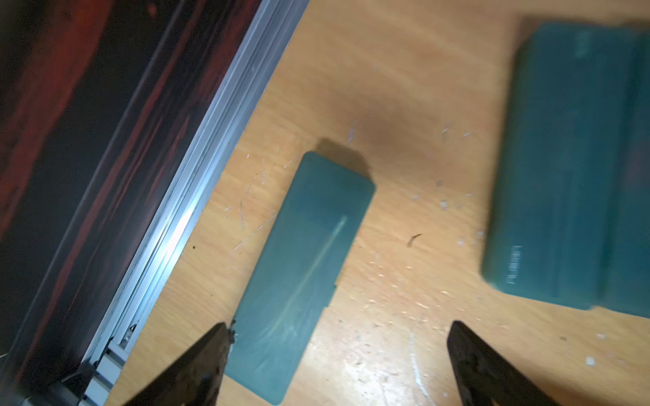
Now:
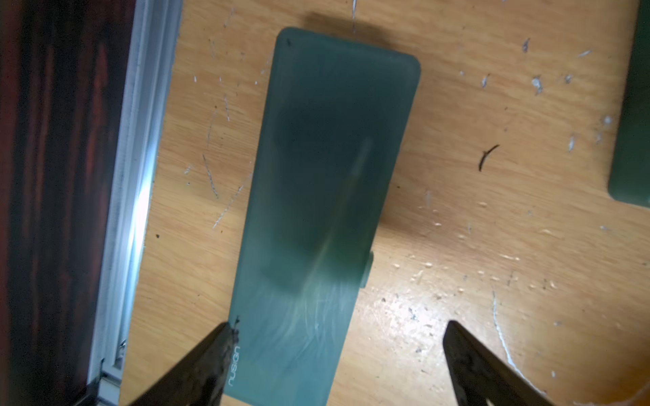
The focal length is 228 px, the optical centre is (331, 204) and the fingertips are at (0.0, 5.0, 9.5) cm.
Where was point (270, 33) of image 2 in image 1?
[299, 142]
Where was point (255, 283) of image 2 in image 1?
[257, 293]
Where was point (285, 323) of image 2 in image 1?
[272, 322]
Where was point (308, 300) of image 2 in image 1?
[290, 310]
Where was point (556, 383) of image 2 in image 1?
[446, 402]
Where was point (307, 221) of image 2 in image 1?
[299, 257]
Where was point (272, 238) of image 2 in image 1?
[277, 264]
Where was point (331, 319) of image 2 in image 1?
[302, 327]
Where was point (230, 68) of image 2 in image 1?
[271, 155]
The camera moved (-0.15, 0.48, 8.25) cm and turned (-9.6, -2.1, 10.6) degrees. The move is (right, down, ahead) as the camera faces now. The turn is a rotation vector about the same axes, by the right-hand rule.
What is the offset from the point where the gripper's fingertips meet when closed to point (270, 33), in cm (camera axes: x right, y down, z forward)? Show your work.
Match in image 1: (299, 142)
Lens distortion: small
Without the rotation = (299, 142) rotated by (9.6, 2.1, -10.6) degrees = (291, 106)
Disparity in y = 106 − 33 = 73 px
Pixels from centre = 106 − 204 = -98 px
Depth = (focal length × move down − pixels from centre × move ahead) ÷ disparity = (228 × 0.48 − (-98) × 8.25) ÷ 73 = (109.44 − (-808.5)) ÷ 73 = 917.94 ÷ 73 = 12.6 cm
Right of the camera ≈ -3.4 cm
Down from the camera ≈ -8.9 cm
Offset = (right, down, depth) − fingertips = (-3.4, -8.9, 12.6) − (0.0, 5.0, 9.5) = (-3.4, -13.9, 3.1) cm
Between the fingers? no
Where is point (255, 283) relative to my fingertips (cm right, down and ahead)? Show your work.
Match in image 1: (257, 293)
Lens distortion: small
Without the rotation = (257, 293) rotated by (9.6, 2.1, -10.6) degrees = (283, 261)
Disparity in x = 283 − 255 = 28 px
Pixels from centre = 283 − 331 = -48 px
Depth = (focal length × move right − pixels from centre × move ahead) ÷ disparity = (228 × (-0.15) − (-48) × 8.25) ÷ 28 = (-34.2 − (-396)) ÷ 28 = 361.8 ÷ 28 = 12.9 cm
Right of the camera ≈ -4.4 cm
Down from the camera ≈ 4.2 cm
Offset = (right, down, depth) − fingertips = (-4.4, 4.2, 12.9) − (0.0, 5.0, 9.5) = (-4.4, -0.8, 3.4) cm
Between the fingers? no
